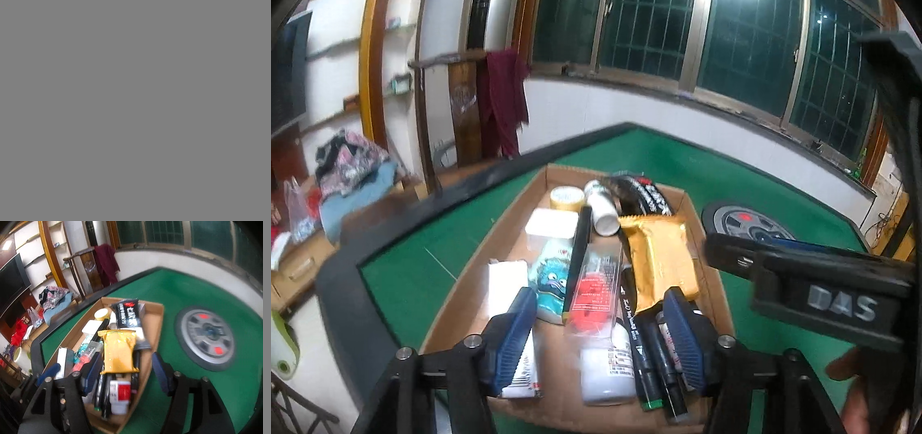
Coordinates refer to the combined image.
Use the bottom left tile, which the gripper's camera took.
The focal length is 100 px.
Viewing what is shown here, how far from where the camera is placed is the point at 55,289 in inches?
42.70

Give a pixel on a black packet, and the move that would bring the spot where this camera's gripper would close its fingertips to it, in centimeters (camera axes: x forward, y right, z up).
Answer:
(128, 315), offset (8.5, 0.3, 6.4)

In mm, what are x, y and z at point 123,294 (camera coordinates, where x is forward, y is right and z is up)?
(372, -9, 131)

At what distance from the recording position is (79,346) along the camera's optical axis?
0.232 metres

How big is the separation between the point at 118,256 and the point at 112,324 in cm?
179.2

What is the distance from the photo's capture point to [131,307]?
0.223m

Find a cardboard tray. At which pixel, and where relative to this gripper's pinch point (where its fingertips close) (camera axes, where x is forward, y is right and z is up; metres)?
(152, 325), offset (0.115, 0.064, 0.044)

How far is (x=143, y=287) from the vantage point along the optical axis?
0.394 m

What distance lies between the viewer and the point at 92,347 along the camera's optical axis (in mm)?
178

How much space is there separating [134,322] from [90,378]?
15.3 centimetres

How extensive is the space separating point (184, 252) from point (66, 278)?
72.24 inches

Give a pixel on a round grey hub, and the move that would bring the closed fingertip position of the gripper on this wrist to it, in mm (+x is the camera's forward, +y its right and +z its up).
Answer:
(209, 335), offset (66, 211, 18)

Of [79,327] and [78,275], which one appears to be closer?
[79,327]

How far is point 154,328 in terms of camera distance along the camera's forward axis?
0.238m

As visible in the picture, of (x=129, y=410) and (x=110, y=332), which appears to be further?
(x=110, y=332)

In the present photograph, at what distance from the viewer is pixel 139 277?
0.473 m

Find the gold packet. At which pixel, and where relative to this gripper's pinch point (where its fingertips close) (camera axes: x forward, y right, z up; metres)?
(120,351), offset (0.027, -0.011, 0.000)

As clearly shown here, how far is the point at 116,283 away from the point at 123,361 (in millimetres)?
397

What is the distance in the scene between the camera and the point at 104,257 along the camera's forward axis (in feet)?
2.596

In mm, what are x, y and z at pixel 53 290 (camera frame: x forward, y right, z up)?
(1065, -1005, 532)

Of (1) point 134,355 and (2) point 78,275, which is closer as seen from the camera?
(1) point 134,355
